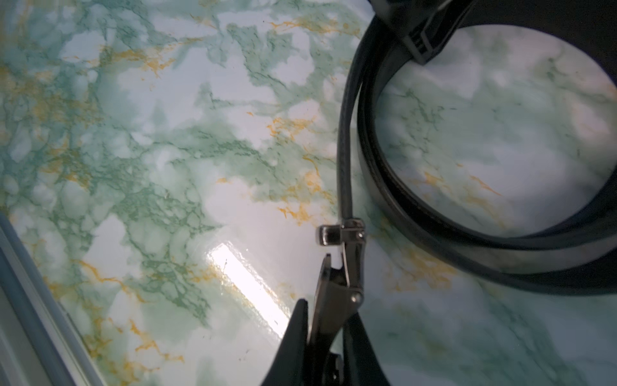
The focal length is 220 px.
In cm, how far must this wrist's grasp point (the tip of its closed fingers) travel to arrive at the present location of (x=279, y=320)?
4.9

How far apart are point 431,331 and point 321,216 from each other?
85mm

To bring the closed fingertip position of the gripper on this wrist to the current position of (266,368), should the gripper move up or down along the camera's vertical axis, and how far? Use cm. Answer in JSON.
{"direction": "down", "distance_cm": 4.7}

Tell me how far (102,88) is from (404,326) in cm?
29.3

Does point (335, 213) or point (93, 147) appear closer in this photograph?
point (335, 213)

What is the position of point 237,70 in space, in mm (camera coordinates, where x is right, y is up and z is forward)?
(-66, 90, 174)

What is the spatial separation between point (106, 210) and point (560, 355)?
0.969 ft

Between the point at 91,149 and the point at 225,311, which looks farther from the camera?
the point at 91,149

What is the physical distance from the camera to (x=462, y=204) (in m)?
0.130

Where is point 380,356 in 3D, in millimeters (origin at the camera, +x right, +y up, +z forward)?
(34, -86, 119)

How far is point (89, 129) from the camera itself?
18.2cm

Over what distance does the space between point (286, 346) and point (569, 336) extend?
0.487 feet

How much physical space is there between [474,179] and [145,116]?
24.8 centimetres

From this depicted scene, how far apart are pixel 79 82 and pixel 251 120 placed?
0.175m

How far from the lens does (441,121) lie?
0.143 meters

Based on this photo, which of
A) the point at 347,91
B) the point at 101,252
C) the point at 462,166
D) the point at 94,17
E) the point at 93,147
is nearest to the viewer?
the point at 347,91

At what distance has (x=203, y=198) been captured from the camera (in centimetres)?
15.4

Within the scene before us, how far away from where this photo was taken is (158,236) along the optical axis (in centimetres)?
15.3

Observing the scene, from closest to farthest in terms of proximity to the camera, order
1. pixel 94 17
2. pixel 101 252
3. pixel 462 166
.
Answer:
1. pixel 462 166
2. pixel 101 252
3. pixel 94 17

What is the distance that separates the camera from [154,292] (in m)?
0.145

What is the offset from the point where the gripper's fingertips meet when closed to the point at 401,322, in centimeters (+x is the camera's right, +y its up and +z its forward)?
(4.6, -1.9, 2.6)

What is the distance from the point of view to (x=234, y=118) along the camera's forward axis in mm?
165

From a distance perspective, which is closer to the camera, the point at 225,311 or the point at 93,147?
the point at 225,311

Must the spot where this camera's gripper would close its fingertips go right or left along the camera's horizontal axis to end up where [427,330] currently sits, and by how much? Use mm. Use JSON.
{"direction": "right", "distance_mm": 59}

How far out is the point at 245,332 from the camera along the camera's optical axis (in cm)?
13.1

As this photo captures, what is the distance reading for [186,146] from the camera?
0.166m

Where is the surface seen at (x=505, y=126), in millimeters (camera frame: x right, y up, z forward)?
(117, 37, 136)
